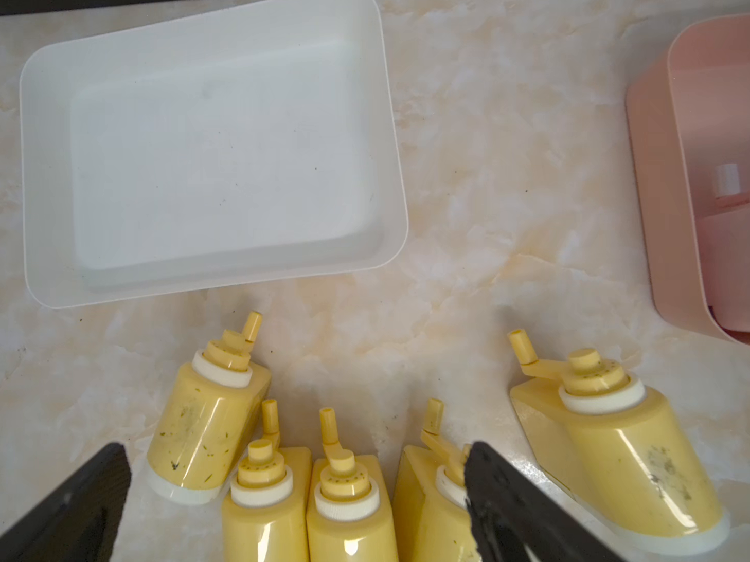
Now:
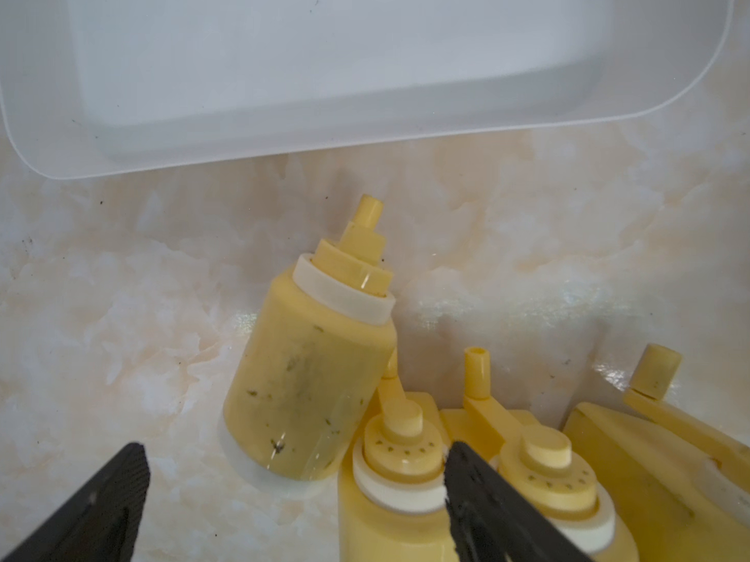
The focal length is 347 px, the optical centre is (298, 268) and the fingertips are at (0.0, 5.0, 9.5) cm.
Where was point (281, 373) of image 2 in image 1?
[178, 418]
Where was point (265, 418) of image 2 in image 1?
[168, 448]
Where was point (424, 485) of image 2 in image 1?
[269, 487]
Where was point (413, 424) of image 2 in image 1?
[264, 452]
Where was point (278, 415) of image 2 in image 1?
[175, 445]
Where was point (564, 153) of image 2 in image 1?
[372, 281]
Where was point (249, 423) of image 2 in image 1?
[159, 454]
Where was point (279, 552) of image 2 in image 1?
out of view
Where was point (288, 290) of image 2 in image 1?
[185, 370]
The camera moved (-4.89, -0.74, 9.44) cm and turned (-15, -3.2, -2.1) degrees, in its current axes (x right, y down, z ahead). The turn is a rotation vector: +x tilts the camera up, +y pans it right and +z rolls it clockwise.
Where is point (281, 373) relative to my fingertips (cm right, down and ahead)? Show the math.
Match in image 1: (178, 418)
Lens distortion: small
With the camera's turn undone = (178, 418) rotated by (15, 3.2, 2.1) degrees = (204, 314)
Disparity in x = 204 - 281 = -77 px
Pixels from centre = 204 - 298 = -94 px
Depth = (focal length · move right - pixels from centre · move ahead) / disparity = (347 · (-4.89) - (-94) · 9.44) / (-77) = (-1696.83 - (-887.36)) / (-77) = -809.47 / (-77) = 10.5 cm
Right of the camera ≈ -0.5 cm
Down from the camera ≈ 3.0 cm
From the fingertips = (right, down, depth) - fingertips = (-0.5, 3.0, 10.5) - (0.0, 5.0, 9.5) = (-0.5, -2.0, 1.0) cm
If I closed now, would that point be between the fingertips? no
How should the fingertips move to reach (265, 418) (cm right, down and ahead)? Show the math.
Match in image 1: (168, 448)
Lens distortion: small, but non-square pixels can throw off triangulation
Depth by eye ≈ 10.4 cm
Right of the camera ≈ -1.0 cm
Down from the camera ≈ 4.2 cm
From the fingertips = (right, down, depth) - fingertips = (-1.0, 4.2, 10.4) - (0.0, 5.0, 9.5) = (-1.0, -0.8, 0.9) cm
If I closed now, would that point be between the fingertips? maybe
